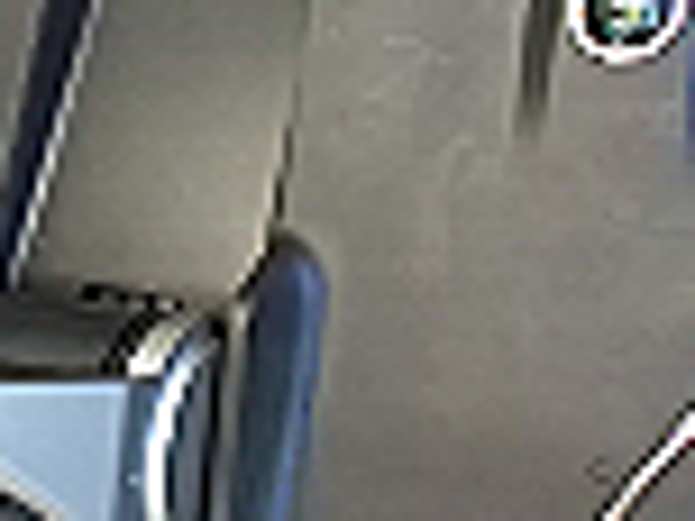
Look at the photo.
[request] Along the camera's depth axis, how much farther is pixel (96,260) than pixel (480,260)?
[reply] 98 millimeters
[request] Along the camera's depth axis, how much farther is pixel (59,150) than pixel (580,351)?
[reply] 146 millimeters
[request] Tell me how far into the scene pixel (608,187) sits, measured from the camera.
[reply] 414 millimeters
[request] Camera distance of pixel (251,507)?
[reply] 406 millimeters
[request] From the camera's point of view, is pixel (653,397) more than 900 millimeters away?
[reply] no
